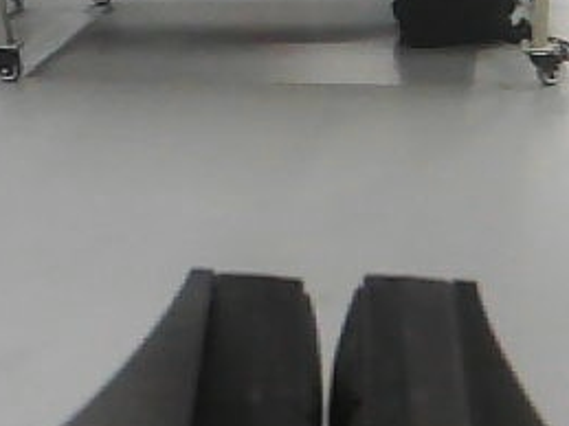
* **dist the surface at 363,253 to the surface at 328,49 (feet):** 3
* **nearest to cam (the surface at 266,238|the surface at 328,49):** surface at 266,238
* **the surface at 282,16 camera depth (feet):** 10
